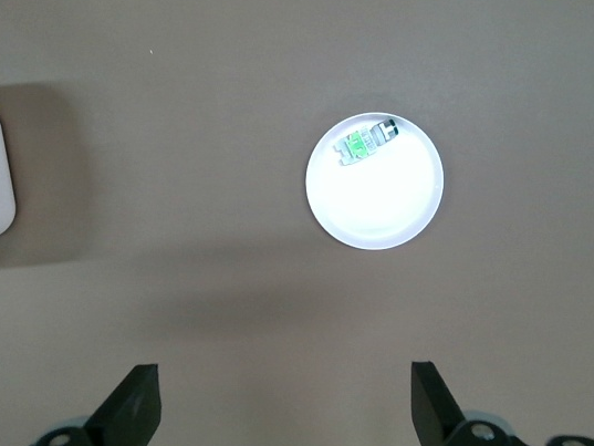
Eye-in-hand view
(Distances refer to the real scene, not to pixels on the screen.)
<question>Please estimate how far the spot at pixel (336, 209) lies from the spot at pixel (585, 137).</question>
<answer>35.0 cm.</answer>
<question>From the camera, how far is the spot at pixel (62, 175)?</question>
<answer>62.2 cm.</answer>
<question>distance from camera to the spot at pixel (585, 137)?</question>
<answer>55.6 cm.</answer>
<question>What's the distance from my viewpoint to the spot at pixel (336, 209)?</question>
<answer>59.5 cm.</answer>
